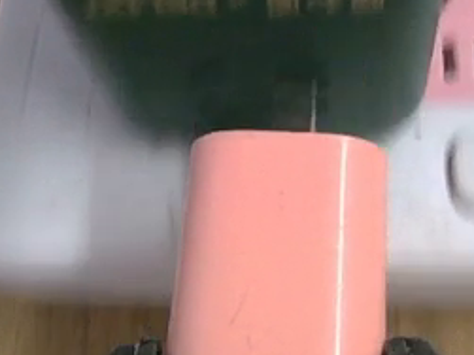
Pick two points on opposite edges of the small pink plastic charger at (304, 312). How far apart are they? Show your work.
True size ≈ 2.5 cm
Endpoints: (173, 303), (386, 319)
Size in the image = √((386 − 173)² + (319 − 303)²) = 214 px
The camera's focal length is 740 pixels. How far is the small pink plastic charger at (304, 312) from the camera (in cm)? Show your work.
Distance = focal length × true size / size in the image = 740 × 2.5 / 214 = 8.6 cm
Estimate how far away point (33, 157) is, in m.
0.144
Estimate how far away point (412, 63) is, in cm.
11.6
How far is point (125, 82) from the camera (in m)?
0.117
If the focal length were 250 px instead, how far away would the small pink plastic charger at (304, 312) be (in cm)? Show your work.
Distance = focal length × true size / size in the image = 250 × 2.5 / 214 = 2.9 cm
